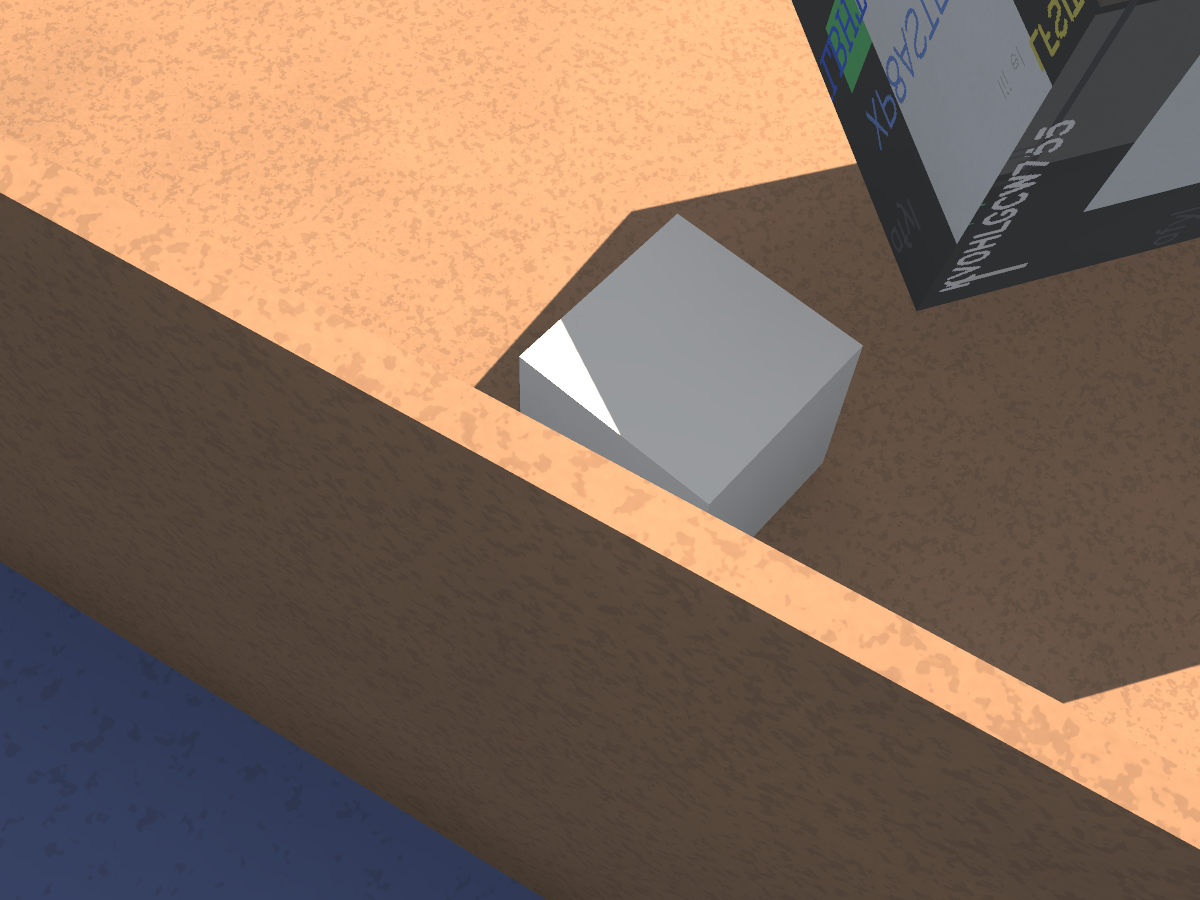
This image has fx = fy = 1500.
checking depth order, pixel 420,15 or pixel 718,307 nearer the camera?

pixel 718,307

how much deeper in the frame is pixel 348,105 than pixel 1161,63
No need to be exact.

4 in

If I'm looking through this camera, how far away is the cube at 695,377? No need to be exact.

8 in

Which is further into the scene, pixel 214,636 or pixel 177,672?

pixel 177,672

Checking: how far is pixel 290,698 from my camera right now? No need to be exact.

8 in

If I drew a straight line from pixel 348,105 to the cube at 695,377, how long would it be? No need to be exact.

4 in

